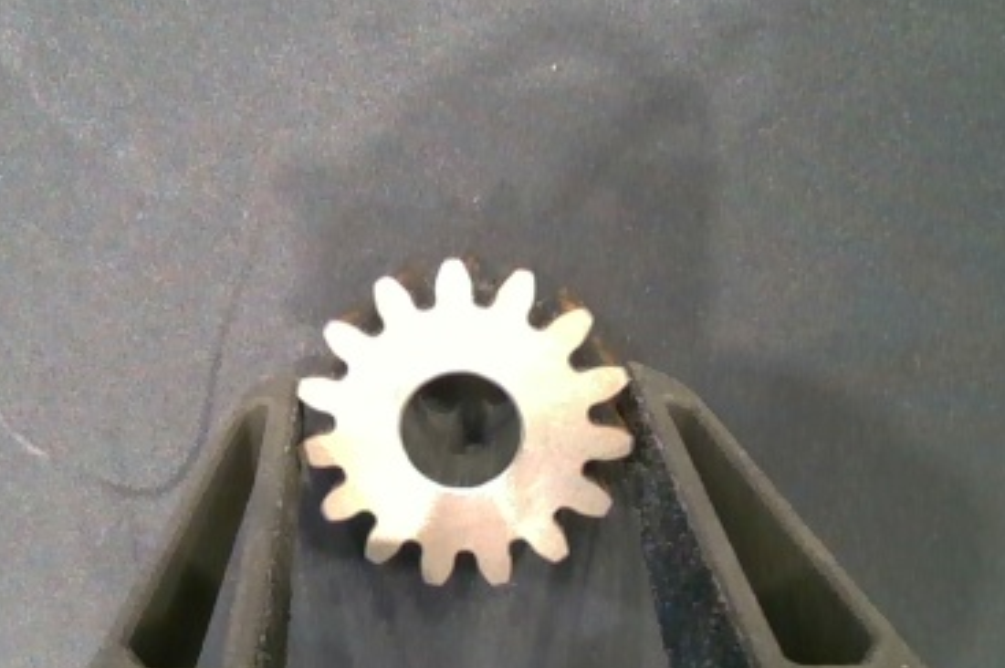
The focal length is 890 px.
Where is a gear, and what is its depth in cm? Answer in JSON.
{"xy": [439, 340], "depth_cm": 11.4}
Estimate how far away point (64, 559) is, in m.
0.15
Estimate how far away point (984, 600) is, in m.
0.13
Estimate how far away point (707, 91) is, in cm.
12.0
